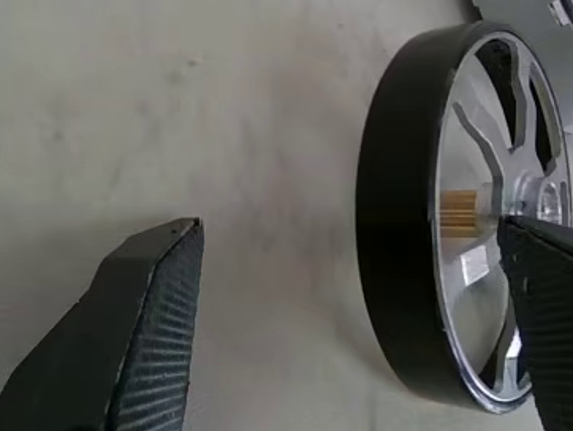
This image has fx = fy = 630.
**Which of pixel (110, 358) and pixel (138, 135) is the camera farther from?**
pixel (138, 135)

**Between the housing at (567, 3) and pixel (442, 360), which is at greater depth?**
housing at (567, 3)

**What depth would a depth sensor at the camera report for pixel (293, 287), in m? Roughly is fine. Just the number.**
0.13

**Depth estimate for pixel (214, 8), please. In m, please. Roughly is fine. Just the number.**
0.13

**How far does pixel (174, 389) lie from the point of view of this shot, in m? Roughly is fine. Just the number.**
0.09

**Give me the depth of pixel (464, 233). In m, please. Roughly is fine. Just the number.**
0.13

